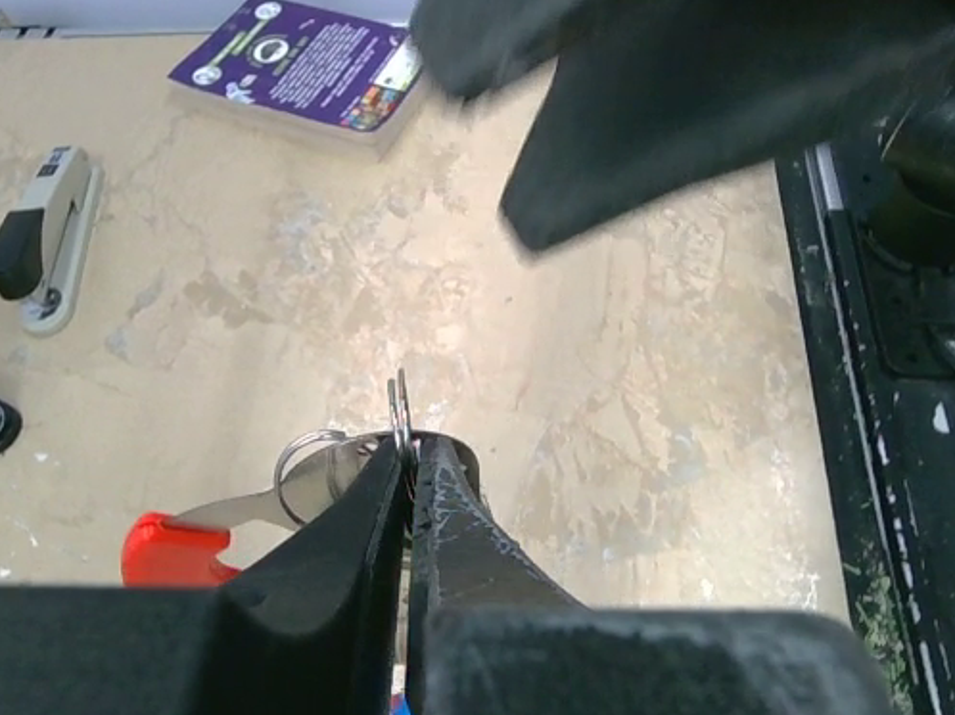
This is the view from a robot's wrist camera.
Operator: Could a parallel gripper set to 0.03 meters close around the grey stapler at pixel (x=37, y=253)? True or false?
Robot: False
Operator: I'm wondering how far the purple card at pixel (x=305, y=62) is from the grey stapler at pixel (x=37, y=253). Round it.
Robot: 0.26 meters
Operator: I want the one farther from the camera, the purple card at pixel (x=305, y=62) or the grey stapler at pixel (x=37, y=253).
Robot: The purple card
